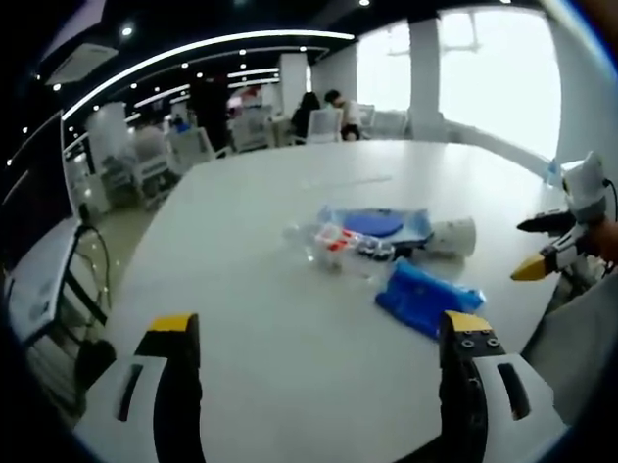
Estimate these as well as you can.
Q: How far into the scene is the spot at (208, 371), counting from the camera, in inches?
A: Maybe 6.9 inches.
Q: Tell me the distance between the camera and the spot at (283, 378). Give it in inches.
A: Somewhere near 6.9 inches.
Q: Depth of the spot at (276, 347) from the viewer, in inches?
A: 8.2 inches from the camera.
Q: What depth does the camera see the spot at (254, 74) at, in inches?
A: 180.8 inches, roughly.
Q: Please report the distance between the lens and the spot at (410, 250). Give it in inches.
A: 12.0 inches, roughly.
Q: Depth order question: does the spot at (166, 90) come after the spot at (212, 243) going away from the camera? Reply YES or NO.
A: YES
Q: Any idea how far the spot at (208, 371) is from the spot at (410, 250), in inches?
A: My estimate is 13.1 inches.
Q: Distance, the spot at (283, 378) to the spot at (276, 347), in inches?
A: About 1.5 inches, straight-line.
